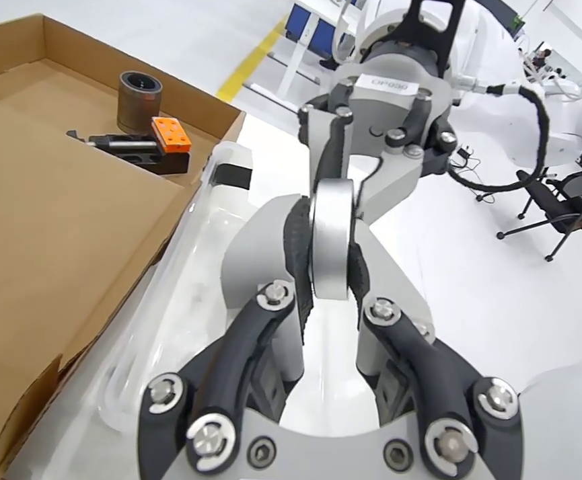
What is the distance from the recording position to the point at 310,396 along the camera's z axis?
0.327 meters

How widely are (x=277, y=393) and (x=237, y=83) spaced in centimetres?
237.0

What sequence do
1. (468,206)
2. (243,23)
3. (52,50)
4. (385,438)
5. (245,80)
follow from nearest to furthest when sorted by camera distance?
(385,438) < (52,50) < (245,80) < (468,206) < (243,23)

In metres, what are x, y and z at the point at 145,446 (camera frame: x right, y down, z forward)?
(-0.029, 0.042, 0.067)

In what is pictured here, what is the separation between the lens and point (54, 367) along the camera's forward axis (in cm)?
18.8

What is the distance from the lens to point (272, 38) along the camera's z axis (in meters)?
2.973

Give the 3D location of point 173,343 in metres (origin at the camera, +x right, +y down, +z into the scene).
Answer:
(-0.108, 0.095, 0.307)

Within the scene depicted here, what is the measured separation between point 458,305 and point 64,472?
6.173 ft

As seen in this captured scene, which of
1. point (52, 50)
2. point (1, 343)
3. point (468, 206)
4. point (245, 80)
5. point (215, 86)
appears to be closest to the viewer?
point (1, 343)

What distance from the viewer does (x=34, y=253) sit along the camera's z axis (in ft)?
0.838

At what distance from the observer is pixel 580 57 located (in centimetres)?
482.4

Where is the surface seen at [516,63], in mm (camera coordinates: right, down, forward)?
(217, -171, 278)

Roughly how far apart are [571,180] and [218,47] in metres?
2.811

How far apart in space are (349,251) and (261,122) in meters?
0.572

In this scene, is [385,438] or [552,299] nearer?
[385,438]

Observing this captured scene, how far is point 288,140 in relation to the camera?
63.2 centimetres

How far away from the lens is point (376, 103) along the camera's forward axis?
6.86 inches

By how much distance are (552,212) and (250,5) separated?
3.468 meters

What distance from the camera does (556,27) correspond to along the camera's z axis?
4.937m

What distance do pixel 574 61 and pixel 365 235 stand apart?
754.8 centimetres

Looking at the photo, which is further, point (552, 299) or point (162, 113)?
point (552, 299)

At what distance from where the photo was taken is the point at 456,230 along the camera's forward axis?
7.387 ft

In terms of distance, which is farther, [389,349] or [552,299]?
[552,299]
